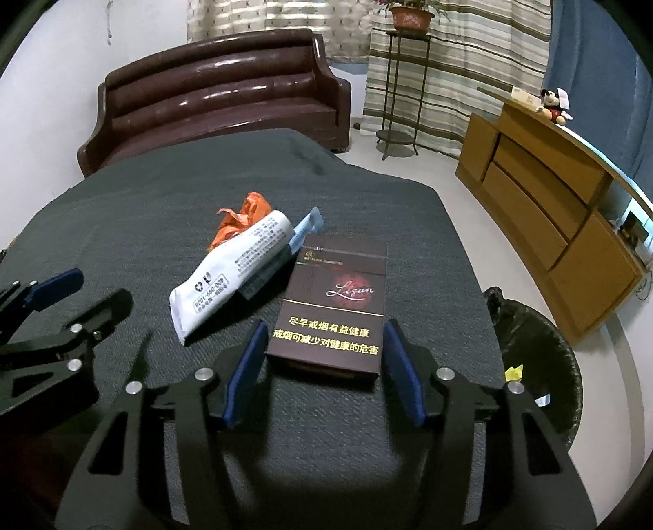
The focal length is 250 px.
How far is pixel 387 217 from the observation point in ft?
0.69

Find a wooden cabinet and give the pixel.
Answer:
(551,204)

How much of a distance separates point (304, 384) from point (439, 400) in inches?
2.84

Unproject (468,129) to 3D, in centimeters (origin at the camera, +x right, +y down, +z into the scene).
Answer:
(82.3, -77.5, 114.6)

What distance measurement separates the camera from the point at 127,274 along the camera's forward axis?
15.8 cm

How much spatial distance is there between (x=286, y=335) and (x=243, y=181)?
0.20m

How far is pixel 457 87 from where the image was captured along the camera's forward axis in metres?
1.22

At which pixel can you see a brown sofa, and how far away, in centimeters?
(220, 94), 132.2 centimeters

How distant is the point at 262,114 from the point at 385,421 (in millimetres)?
1585

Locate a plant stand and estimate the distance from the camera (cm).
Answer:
(400, 90), 140.9 cm

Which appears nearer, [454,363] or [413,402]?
[413,402]

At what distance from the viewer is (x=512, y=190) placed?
91.9 centimetres

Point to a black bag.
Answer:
(539, 359)

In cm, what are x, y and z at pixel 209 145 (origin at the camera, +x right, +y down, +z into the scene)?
(-19.7, -19.6, 35.7)

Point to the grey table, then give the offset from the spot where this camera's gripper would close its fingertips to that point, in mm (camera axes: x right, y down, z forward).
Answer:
[143,204], offset (-213, -103, 100)

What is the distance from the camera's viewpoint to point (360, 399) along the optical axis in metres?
0.11

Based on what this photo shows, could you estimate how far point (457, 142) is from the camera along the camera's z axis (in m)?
1.49

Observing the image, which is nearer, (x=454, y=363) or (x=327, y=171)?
(x=454, y=363)

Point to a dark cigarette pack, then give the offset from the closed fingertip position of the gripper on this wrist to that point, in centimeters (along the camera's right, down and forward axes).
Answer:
(335, 306), offset (0.3, -1.4, -0.3)

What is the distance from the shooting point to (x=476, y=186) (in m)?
1.21

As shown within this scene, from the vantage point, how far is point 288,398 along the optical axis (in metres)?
0.11

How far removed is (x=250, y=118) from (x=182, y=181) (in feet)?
4.11

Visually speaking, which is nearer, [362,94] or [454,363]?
[454,363]
